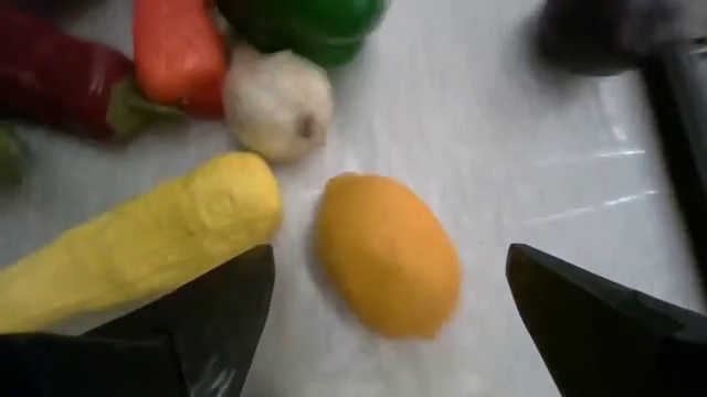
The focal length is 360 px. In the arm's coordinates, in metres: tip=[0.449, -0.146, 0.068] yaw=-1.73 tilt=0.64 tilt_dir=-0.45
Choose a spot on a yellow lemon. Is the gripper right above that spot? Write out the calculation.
Yellow lemon: at (386, 254)
Spot straight below the gripper: (370, 268)
Gap right in the image ≈ 0.005 m
Gap up in the image ≈ 0.005 m
Image right, in the arm's axes = (cos(yaw), sin(yaw)) = (cos(-1.73), sin(-1.73)) = (-0.159, -0.987)
Image up, in the arm's axes = (-sin(yaw), cos(yaw)) = (0.987, -0.159)
Move = gap right · image right + gap up · image up = 0.005 · (-0.159, -0.987) + 0.005 · (0.987, -0.159) = (0.004, -0.006) m
Goal = tip + move = (0.449, -0.146) + (0.004, -0.006) = (0.453, -0.152) m
Length of the move = √(0.004² + (-0.006)²) = 0.007 m
Lined up (within 0.02 m)? 0.007 < 0.02, so yes
